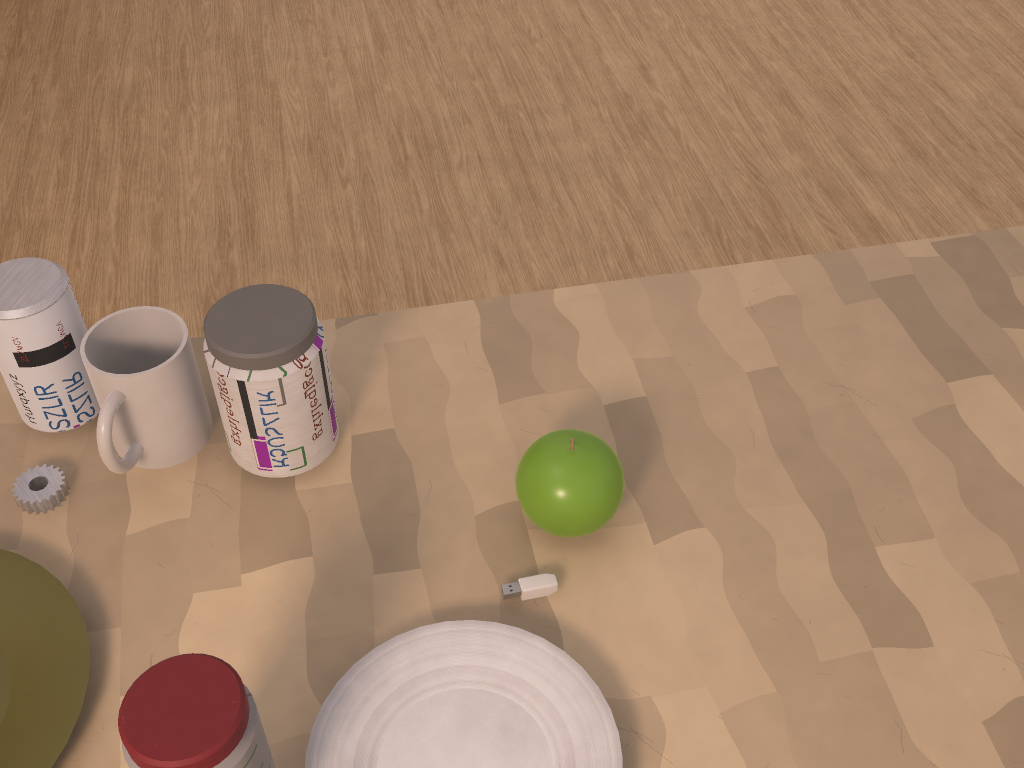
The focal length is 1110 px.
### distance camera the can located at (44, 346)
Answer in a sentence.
The image puts the can located at (44, 346) at a depth of 77.4 cm.

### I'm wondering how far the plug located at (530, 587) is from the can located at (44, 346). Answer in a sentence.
The estimated distance from the plug located at (530, 587) to the can located at (44, 346) is 37.8 cm.

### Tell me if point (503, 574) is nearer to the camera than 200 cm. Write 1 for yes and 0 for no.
1

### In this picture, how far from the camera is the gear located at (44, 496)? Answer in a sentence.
The estimated depth of the gear located at (44, 496) from the camera is 77.6 cm.

